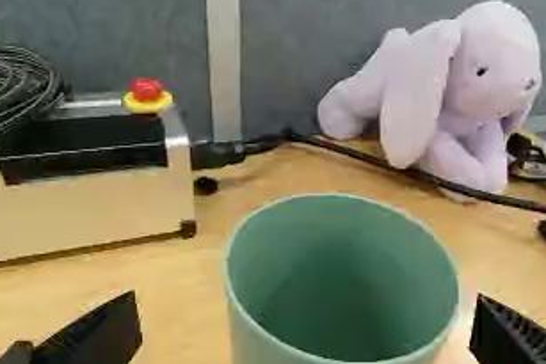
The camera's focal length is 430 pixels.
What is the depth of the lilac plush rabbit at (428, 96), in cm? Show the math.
Actual size ≈ 16.4 cm
Endpoints: (404, 167), (457, 15)
Size in the image = √((457 - 404)² + (167 - 15)²) = 161 px
Depth = focal length × actual size / size in the image = 430 × 16.4 / 161 = 43.8 cm
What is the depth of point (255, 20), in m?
0.528
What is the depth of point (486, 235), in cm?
45.1
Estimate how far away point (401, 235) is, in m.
0.181
